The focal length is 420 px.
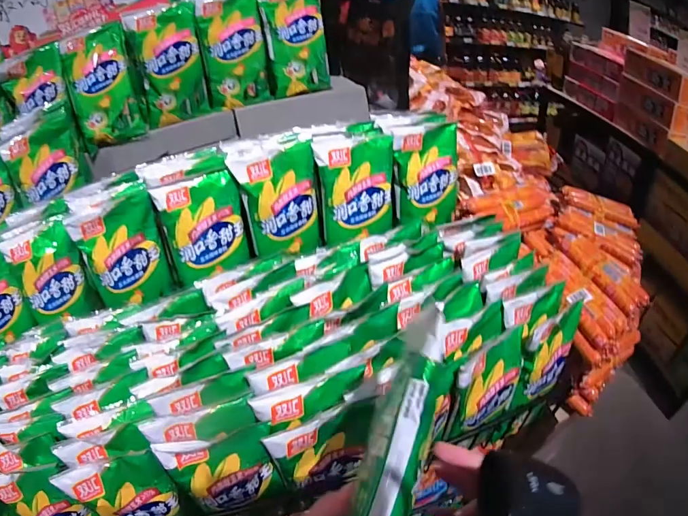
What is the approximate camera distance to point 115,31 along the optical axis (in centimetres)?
50.7

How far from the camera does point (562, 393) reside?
0.51 meters

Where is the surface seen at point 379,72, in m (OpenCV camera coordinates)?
(0.076, -0.329, 0.697)

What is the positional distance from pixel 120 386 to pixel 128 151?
392mm

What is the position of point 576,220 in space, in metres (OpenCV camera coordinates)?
(0.391, -0.073, 0.619)

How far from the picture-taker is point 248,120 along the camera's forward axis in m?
0.63

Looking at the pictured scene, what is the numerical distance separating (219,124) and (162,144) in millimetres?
97

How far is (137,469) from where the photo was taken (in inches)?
11.69

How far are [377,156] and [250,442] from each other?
0.38 meters

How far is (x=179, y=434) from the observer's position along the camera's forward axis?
0.33m

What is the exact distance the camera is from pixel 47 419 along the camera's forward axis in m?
0.31

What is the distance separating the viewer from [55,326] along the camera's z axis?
414mm

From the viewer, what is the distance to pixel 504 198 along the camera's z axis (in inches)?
25.71

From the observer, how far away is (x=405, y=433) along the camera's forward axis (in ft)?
0.66

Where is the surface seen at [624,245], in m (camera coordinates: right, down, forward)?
(0.469, -0.039, 0.580)
